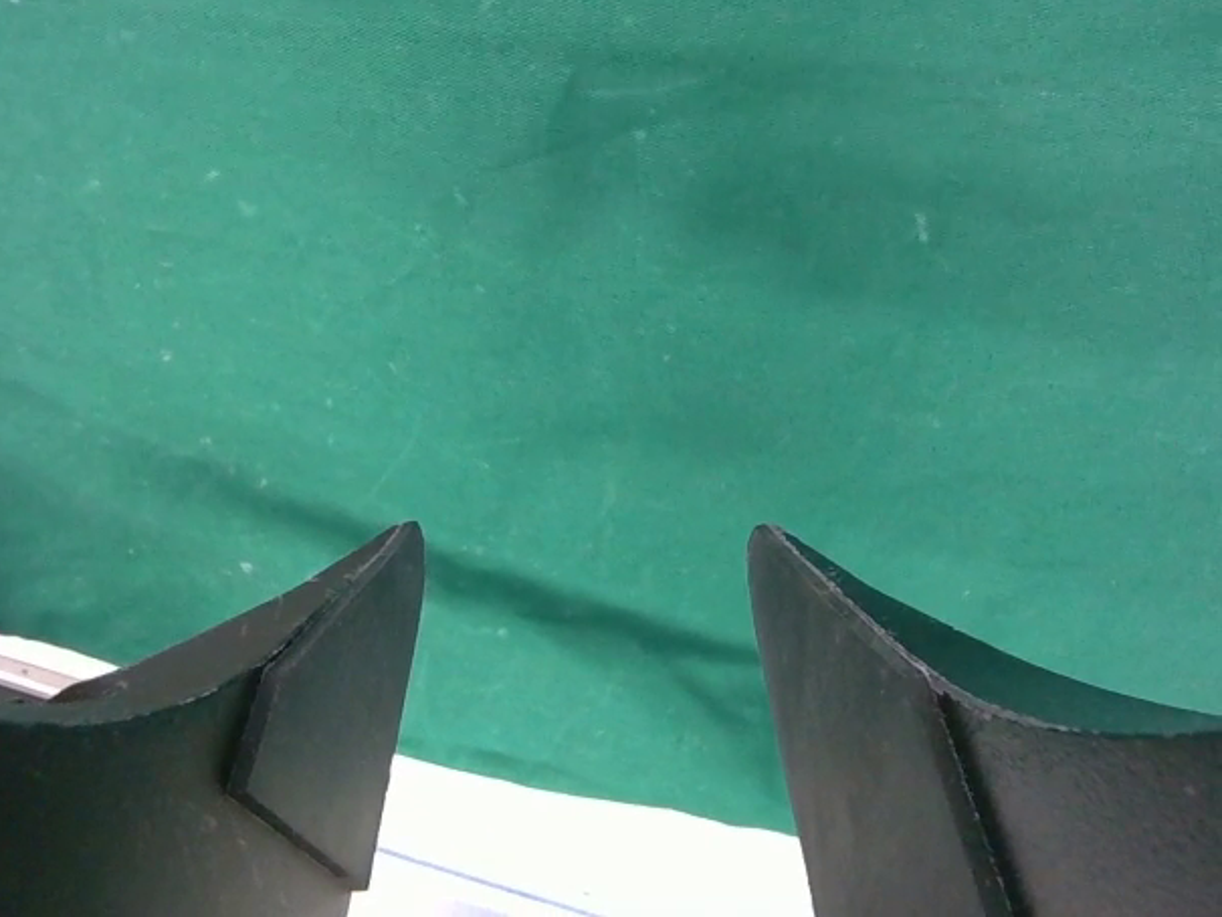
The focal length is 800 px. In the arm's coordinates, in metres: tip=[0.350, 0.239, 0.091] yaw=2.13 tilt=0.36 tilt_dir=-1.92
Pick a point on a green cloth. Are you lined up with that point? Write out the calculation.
Green cloth: at (586, 261)
Where the gripper would land: (653, 351)
Error right in the picture ~ -0.018 m
Error up in the picture ~ 0.024 m
Picture right, in the arm's axes = (cos(yaw), sin(yaw)) = (cos(2.13), sin(2.13)) = (-0.531, 0.848)
Picture up, in the arm's axes = (-sin(yaw), cos(yaw)) = (-0.848, -0.531)
Move = error right * picture right + error up * picture up = -0.018 * (-0.531, 0.848) + 0.024 * (-0.848, -0.531) = (-0.011, -0.028) m
Target = tip + move = (0.350, 0.239) + (-0.011, -0.028) = (0.339, 0.211) m
Length of the move = sqrt((-0.011)**2 + (-0.028)**2) = 0.030 m
Lined up (within 0.02 m)? 0.030 >= 0.02, so no
